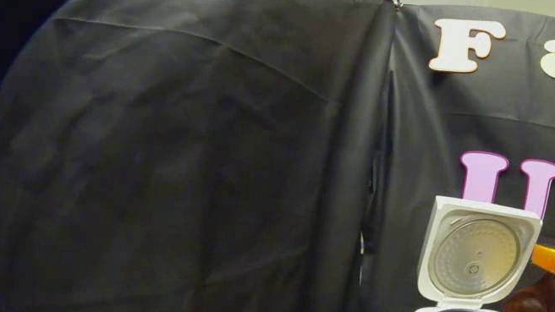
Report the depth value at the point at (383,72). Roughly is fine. 86cm
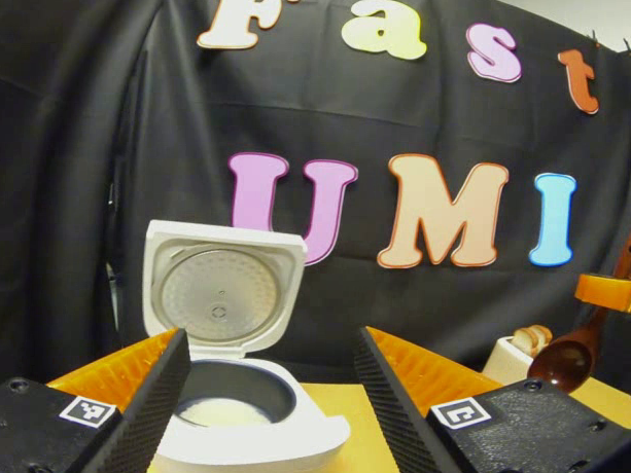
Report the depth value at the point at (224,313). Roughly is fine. 51cm
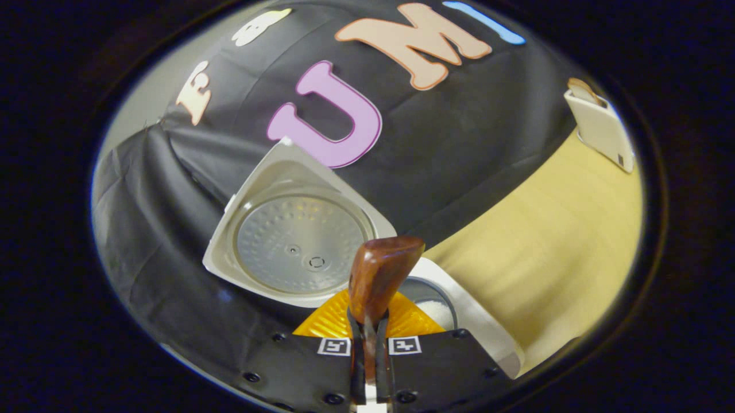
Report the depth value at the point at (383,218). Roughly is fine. 24cm
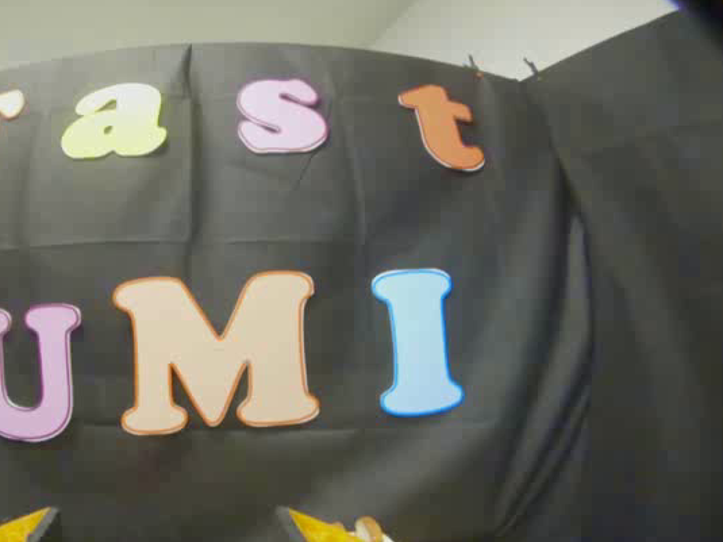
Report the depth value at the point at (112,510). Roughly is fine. 61cm
